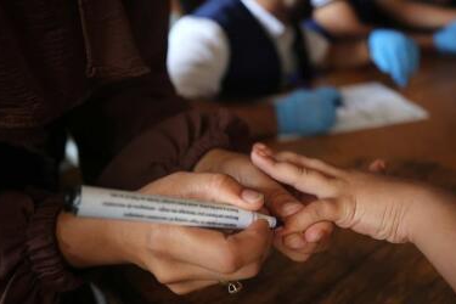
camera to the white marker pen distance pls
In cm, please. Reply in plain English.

The photo places the white marker pen at a depth of 43.0 centimetres.

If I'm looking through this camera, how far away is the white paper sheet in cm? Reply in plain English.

In camera coordinates, the white paper sheet has a depth of 86.3 centimetres.

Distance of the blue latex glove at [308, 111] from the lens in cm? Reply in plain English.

The camera sees the blue latex glove at [308, 111] at a depth of 82.3 centimetres.

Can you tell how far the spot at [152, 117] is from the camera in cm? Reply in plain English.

Along the camera's viewing axis, the spot at [152, 117] is 62.5 centimetres out.

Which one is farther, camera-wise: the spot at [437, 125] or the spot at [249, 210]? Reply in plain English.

Of the spot at [437, 125] and the spot at [249, 210], the more remote from the camera is the spot at [437, 125].

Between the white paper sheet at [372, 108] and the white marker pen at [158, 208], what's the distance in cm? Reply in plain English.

The real-world distance between the white paper sheet at [372, 108] and the white marker pen at [158, 208] is approximately 49.0 centimetres.

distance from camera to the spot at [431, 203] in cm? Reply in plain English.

From the viewpoint of this photo, the spot at [431, 203] is 52.9 centimetres away.

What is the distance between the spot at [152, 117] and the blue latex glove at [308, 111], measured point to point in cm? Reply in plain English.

From the spot at [152, 117] to the blue latex glove at [308, 111] it is 25.6 centimetres.

